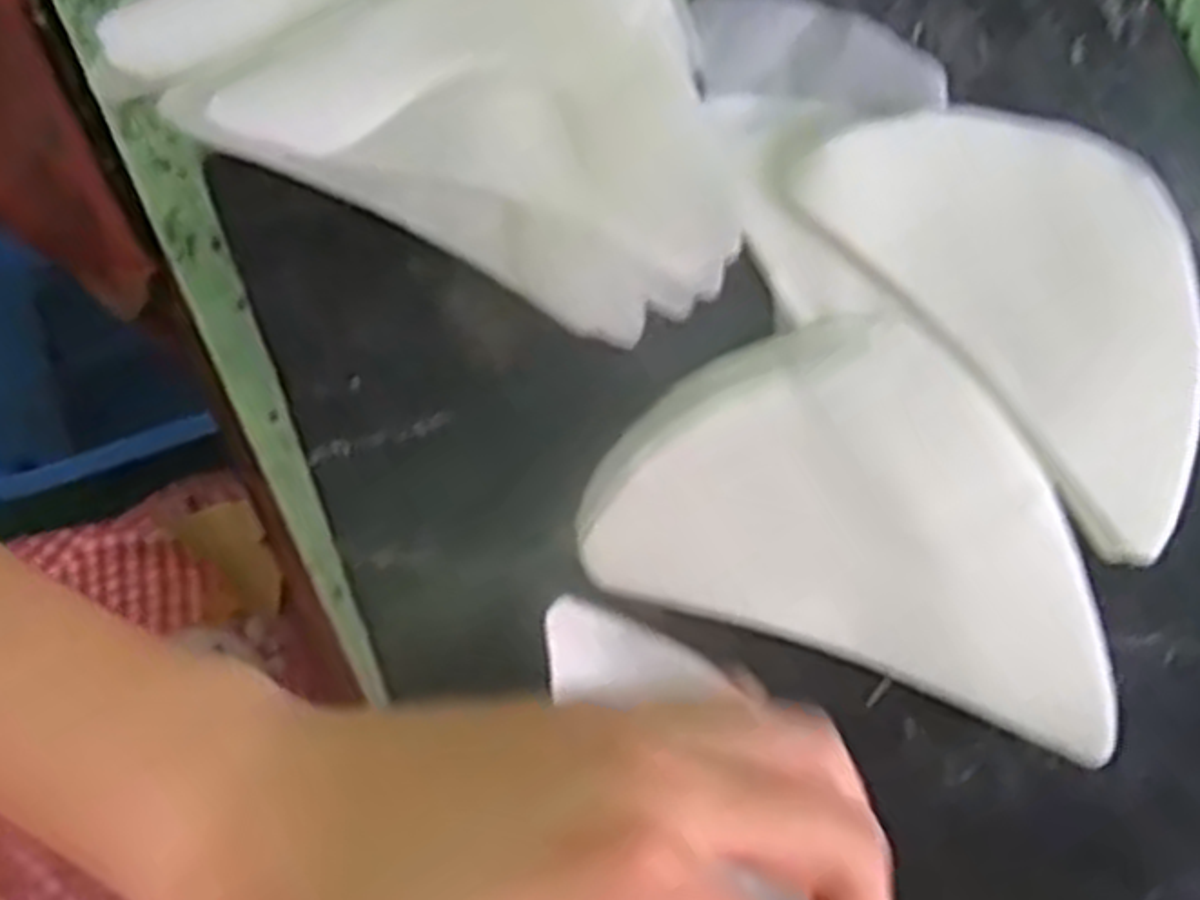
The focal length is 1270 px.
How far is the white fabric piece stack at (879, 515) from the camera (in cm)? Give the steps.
Edge pixels: (576, 515), (1119, 714)
Real size ≈ 16.3 cm
Size in pixels = √((1119 - 576)² + (714 - 515)²) = 578 px
Distance from the camera = focal length × real size / size in pixels = 1270 × 16.3 / 578 = 35.8 cm
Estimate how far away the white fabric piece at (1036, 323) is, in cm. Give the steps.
Edge pixels: (822, 140), (1176, 528)
Real size ≈ 15.4 cm
Size in pixels = √((1176 - 822)² + (528 - 140)²) = 525 px
Distance from the camera = focal length × real size / size in pixels = 1270 × 15.4 / 525 = 37.3 cm
